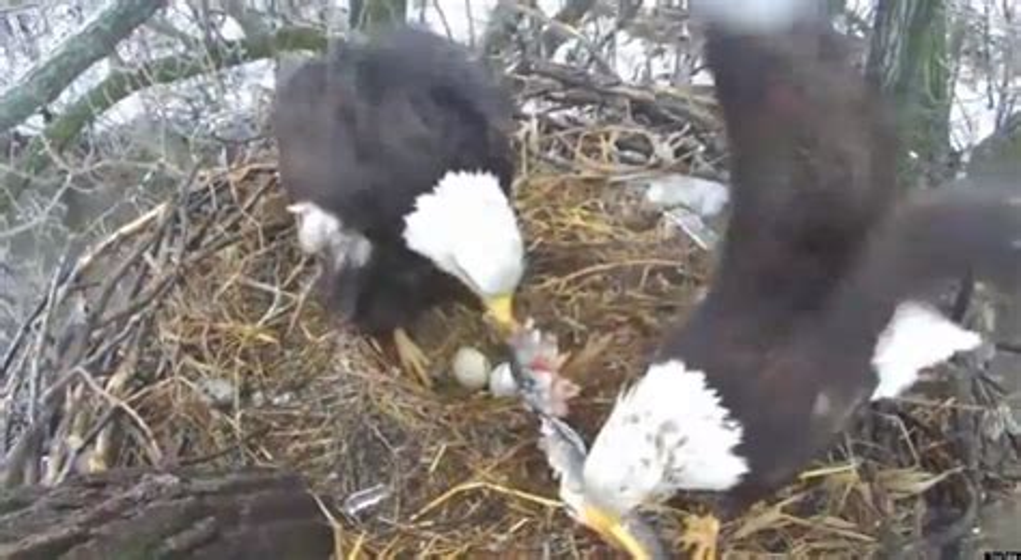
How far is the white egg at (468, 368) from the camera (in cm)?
199.7
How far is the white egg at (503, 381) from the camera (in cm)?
191.4
